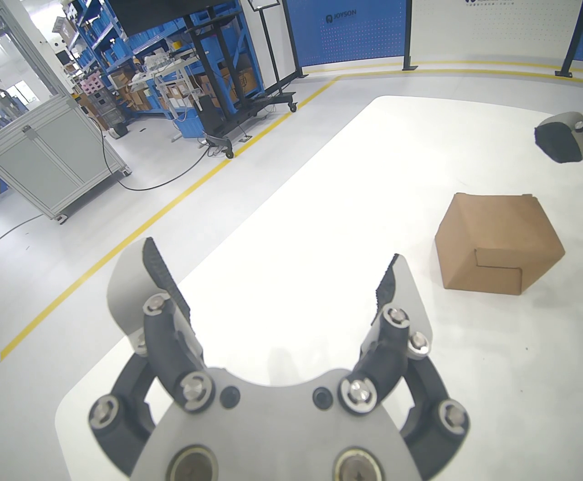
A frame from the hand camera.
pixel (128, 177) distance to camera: 8 feet
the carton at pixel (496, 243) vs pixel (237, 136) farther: pixel (237, 136)
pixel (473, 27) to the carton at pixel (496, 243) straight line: 10 feet
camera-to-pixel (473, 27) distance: 6 feet
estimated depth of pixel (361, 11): 7 feet
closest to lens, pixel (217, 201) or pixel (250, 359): pixel (250, 359)
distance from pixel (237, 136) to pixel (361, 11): 6 feet
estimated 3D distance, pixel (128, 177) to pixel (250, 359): 10 feet
